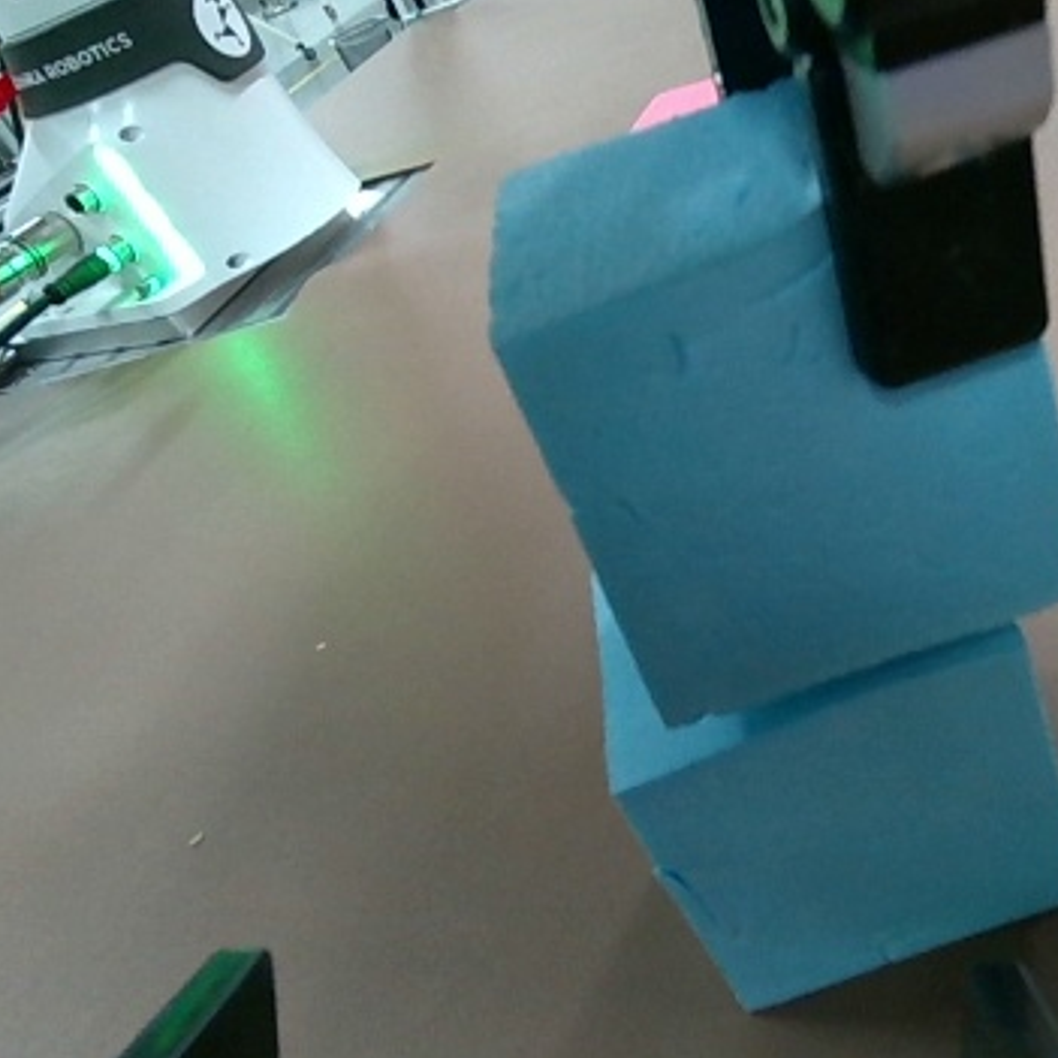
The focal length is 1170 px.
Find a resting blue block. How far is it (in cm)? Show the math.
Position in the image: (797, 525)
Edge pixels: (690, 120), (877, 661)
Span in pixels = sqrt((877 - 690)^2 + (661 - 120)^2) = 572 px
Actual span ≈ 7.3 cm
Distance = focal length * actual span / span in pixels = 1170 * 7.3 / 572 = 14.9 cm
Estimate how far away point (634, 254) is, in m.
0.12
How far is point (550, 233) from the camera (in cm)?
12.9
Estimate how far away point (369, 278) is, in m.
0.59
